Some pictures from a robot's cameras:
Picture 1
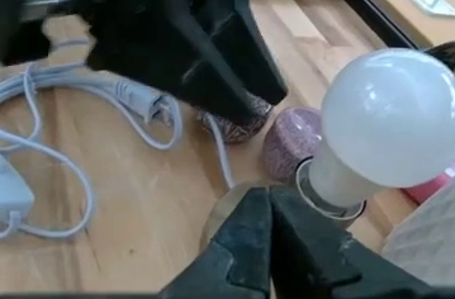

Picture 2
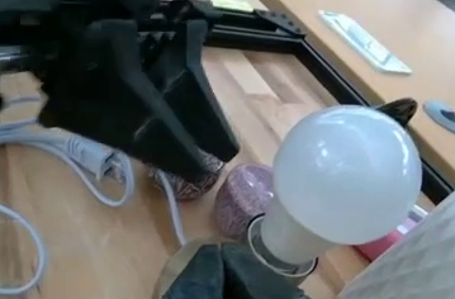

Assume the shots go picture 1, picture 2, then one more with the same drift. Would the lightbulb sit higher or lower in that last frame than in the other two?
lower
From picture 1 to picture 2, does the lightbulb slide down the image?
yes
